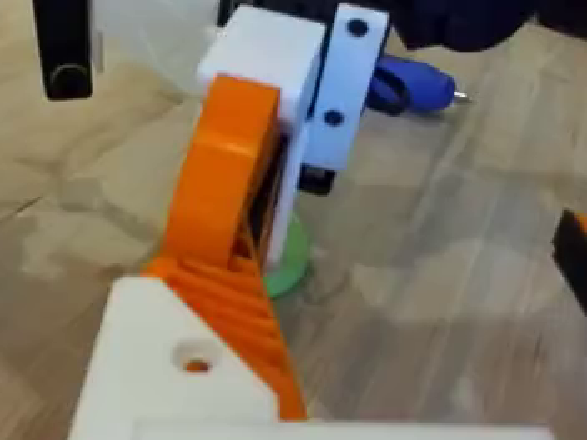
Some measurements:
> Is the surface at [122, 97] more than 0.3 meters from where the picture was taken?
yep
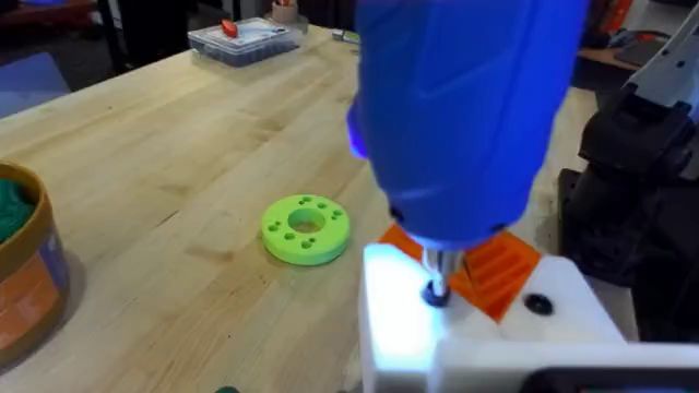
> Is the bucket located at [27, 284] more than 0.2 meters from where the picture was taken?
yep
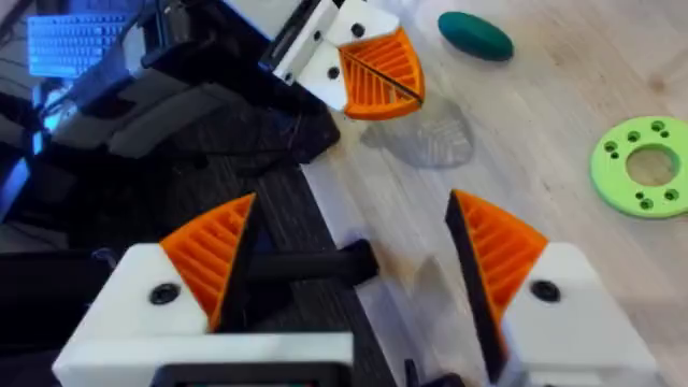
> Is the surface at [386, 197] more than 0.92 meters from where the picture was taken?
nope
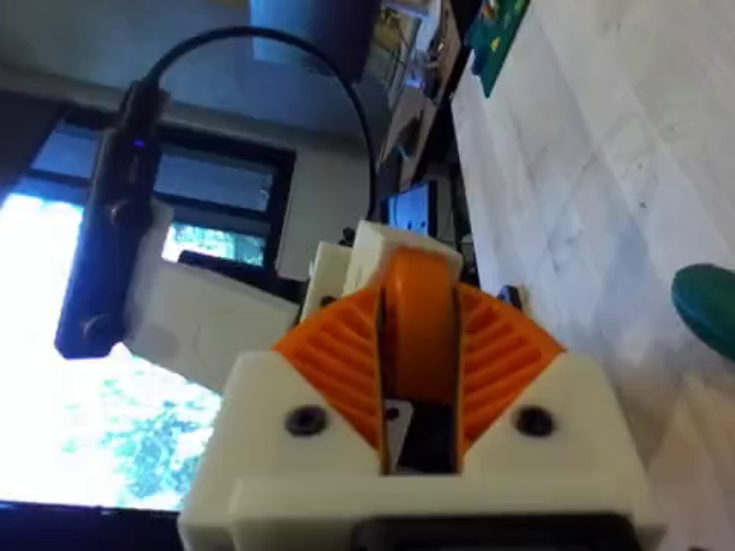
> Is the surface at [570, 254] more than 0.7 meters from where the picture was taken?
nope
